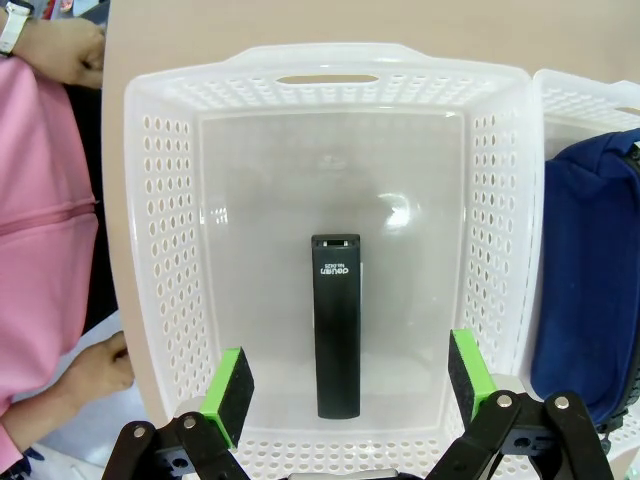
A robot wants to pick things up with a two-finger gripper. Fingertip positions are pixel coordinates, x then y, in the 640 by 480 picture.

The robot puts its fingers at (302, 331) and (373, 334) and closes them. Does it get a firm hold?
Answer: Yes

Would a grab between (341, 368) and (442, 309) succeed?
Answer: No

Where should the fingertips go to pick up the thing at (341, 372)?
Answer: [[301, 321], [374, 319]]

